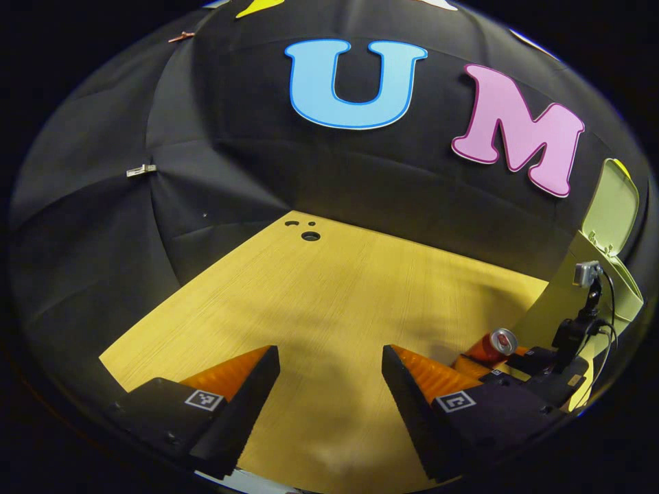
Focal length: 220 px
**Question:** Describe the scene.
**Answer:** A wide-angle view looks over a light wooden surface with black fabric hung behind it. A pale blue letter U and a pink letter M are fixed to the fabric. Two orange and black gripper fingers are in the foreground, with a red can and a pale green container with a lid on the right.

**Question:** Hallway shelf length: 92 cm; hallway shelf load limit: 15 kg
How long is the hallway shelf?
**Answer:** 92 cm

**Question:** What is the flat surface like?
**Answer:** It is a light, yellowish wood-look tabletop.

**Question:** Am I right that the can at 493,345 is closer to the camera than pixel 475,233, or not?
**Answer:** yes

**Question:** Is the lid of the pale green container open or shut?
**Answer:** The lid is open.

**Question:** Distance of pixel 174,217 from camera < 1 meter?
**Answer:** yes

